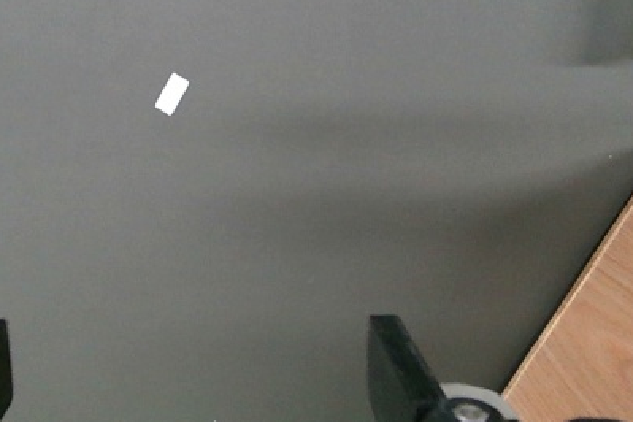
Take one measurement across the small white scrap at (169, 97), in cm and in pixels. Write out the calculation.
True size ≈ 3.8 cm
Edges: (162, 112), (181, 76)
Size in the image = √((181 - 162)² + (112 - 76)²) = 41 px
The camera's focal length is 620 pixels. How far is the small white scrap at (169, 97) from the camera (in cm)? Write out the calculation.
Depth = focal length × true size / size in the image = 620 × 3.8 / 41 = 57.5 cm
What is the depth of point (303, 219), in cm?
59.8
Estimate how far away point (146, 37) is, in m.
0.551
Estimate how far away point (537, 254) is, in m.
0.612
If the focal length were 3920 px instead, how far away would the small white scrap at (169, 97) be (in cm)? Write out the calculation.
Depth = focal length × true size / size in the image = 3920 × 3.8 / 41 = 363.3 cm
